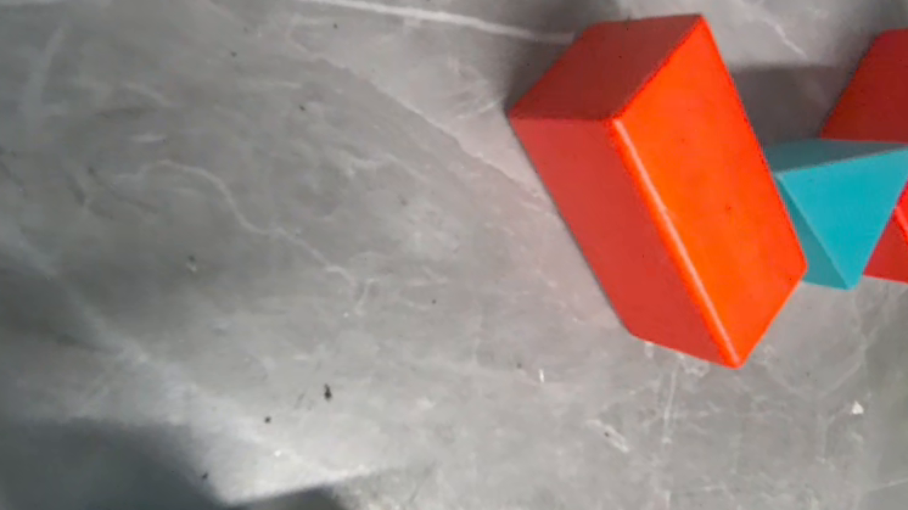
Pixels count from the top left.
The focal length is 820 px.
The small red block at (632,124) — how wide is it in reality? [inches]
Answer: 1.5
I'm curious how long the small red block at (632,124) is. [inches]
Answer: 2.6
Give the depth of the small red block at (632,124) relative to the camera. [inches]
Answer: 5.5
